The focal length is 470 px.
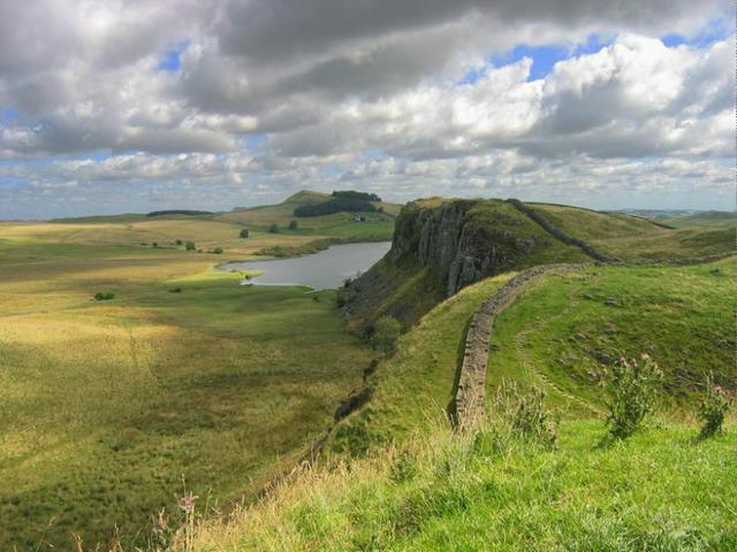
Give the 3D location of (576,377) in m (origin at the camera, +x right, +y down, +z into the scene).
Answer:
(11.32, 5.55, 25.38)

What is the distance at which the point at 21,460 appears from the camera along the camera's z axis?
31.1 meters

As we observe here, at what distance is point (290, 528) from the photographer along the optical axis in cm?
848

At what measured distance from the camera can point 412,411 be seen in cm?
2323

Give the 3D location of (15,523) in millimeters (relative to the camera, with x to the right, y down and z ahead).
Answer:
(-18185, 12786, 24016)

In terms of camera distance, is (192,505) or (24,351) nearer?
(192,505)

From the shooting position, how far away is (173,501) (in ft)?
85.7

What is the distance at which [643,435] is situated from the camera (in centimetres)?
1148

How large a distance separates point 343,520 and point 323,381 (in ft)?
137

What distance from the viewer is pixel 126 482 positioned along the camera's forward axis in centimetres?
2822

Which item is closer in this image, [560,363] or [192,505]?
[192,505]

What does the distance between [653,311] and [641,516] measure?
29.2 m

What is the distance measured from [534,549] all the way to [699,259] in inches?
1975

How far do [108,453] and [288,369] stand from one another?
22.9 metres

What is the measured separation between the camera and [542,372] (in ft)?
84.6

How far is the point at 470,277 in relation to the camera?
223 feet

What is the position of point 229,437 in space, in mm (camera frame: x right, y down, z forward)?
(-10364, 12084, 34812)

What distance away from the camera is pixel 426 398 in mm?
24219

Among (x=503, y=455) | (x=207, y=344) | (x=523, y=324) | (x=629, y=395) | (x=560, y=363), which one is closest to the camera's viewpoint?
(x=503, y=455)

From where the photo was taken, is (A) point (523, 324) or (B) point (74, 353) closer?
(A) point (523, 324)

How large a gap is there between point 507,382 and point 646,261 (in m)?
31.1

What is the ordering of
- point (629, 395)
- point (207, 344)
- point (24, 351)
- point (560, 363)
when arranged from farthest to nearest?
point (207, 344)
point (24, 351)
point (560, 363)
point (629, 395)

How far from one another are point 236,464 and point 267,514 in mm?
23407
